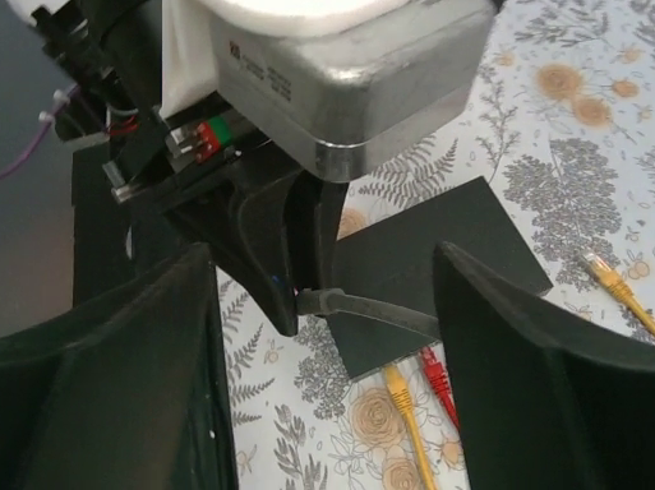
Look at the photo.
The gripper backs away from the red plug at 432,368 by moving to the left.
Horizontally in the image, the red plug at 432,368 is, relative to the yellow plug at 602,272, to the left.
